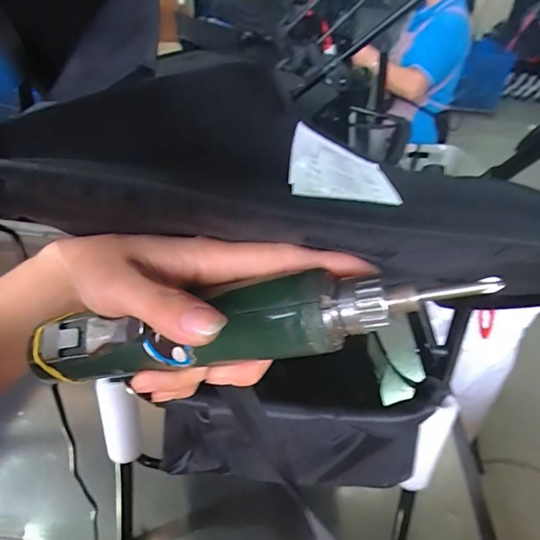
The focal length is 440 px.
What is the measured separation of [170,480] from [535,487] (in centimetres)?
128.9

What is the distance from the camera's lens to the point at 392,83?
154.3 centimetres

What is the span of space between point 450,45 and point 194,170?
167.0 centimetres

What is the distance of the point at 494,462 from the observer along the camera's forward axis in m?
1.478

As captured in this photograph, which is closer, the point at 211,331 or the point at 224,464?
the point at 211,331

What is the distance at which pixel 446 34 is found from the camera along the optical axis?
1.582m

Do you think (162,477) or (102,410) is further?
(162,477)

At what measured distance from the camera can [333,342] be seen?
0.195m

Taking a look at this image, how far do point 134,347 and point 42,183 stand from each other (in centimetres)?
10.1

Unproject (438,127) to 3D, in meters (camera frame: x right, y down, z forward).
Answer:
(0.681, -0.573, 1.768)

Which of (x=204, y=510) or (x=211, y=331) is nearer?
(x=211, y=331)

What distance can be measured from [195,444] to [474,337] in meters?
0.873

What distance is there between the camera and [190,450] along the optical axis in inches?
20.53

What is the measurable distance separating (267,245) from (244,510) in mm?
561

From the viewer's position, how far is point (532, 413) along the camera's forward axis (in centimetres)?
161.5

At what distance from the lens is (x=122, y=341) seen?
0.719 feet

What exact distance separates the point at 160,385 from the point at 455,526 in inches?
25.37

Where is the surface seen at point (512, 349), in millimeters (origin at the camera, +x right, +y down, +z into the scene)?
(641, 211, 1160)

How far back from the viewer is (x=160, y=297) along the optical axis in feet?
0.631

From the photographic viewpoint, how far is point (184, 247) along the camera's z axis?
224 millimetres

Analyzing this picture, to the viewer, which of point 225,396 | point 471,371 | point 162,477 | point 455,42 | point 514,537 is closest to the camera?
point 225,396

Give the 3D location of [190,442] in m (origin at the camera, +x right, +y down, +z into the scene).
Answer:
(-0.094, 0.205, 0.520)

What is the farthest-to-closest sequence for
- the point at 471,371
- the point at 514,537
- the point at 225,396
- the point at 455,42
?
1. the point at 455,42
2. the point at 514,537
3. the point at 471,371
4. the point at 225,396
